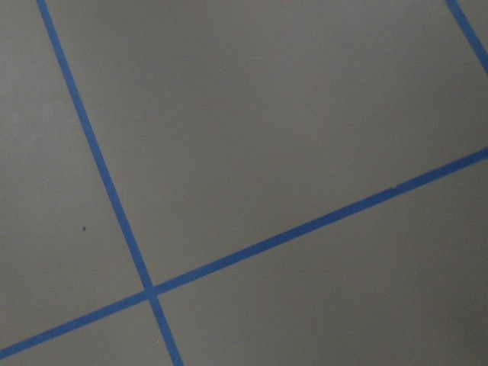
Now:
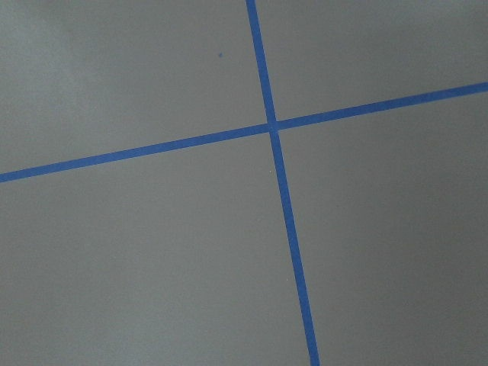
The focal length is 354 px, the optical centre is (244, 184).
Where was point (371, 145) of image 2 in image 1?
[256, 292]
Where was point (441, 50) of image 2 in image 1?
[304, 175]
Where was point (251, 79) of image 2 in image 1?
[119, 247]
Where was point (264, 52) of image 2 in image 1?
[126, 216]
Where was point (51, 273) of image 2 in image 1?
out of view
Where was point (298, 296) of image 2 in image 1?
out of view
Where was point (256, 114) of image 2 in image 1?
[132, 283]
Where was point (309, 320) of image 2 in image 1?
out of view
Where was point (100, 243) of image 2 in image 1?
out of view
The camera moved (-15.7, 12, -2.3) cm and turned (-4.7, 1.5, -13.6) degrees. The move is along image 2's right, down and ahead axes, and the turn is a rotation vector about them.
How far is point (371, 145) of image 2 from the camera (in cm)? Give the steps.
Match in image 1: (256, 292)
Lens distortion: small
Corrected for the turn = (256, 292) rotated by (4.7, -1.5, 13.6) degrees = (225, 260)
Parallax in x = 225 - 371 = -146 px
Pixels from centre = 225 - 244 = -19 px
Depth = (focal length * move right - pixels from centre * move ahead) / parallax = (354 * (-15.7) - (-19) * (-2.3)) / (-146) = (-5557.8 - 43.7) / (-146) = -5601.5 / (-146) = 38.4 cm
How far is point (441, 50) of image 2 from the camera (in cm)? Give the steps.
Match in image 1: (304, 175)
Lens distortion: small
Corrected for the turn = (304, 175) rotated by (4.7, -1.5, 13.6) degrees = (299, 159)
Parallax in x = 299 - 441 = -142 px
Pixels from centre = 299 - 244 = 55 px
Depth = (focal length * move right - pixels from centre * move ahead) / parallax = (354 * (-15.7) - 55 * (-2.3)) / (-142) = (-5557.8 - (-126.5)) / (-142) = -5431.3 / (-142) = 38.2 cm
